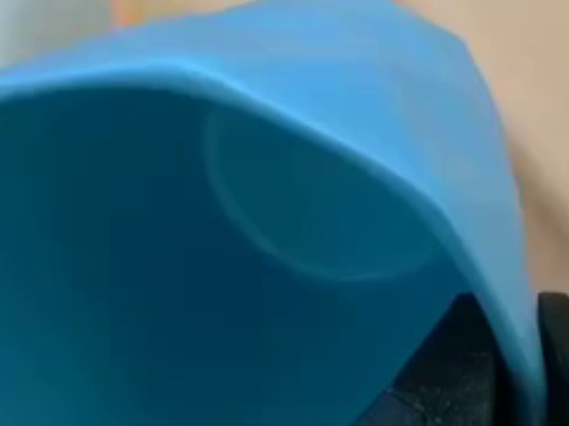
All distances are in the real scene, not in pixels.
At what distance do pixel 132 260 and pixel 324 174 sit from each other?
0.045 m

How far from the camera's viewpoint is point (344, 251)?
0.181 m

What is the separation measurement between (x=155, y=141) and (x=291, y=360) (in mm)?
52

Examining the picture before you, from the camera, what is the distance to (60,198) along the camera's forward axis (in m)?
0.139

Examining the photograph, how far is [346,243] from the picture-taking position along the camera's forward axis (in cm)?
18.0

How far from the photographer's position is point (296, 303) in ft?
0.579

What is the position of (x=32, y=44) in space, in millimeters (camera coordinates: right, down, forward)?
(-116, -81, 396)

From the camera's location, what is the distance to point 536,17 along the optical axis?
34.2 cm

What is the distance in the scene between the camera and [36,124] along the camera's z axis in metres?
0.126

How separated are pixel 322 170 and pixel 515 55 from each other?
20.8cm

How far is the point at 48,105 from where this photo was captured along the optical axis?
126 millimetres

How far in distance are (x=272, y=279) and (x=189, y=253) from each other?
0.070ft

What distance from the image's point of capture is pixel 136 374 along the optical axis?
0.483 feet

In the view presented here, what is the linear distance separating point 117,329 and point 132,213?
22 millimetres

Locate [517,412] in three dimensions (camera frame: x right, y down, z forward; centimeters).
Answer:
(2.6, 2.2, 8.2)

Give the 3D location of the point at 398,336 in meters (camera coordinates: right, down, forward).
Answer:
(0.025, 0.026, 0.164)

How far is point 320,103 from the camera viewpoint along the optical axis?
87mm
